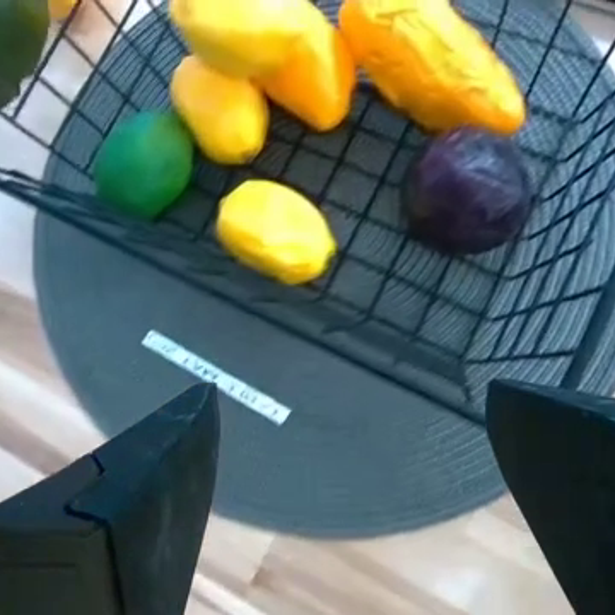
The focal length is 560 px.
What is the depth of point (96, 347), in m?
0.339
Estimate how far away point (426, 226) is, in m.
0.286
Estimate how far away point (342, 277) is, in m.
0.326
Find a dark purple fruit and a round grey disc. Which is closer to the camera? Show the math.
Dark purple fruit: at (467, 185), depth ≈ 26.7 cm
Round grey disc: at (311, 426), depth ≈ 31.2 cm
Compare the depths: 26.7 < 31.2
Closer to the camera: dark purple fruit
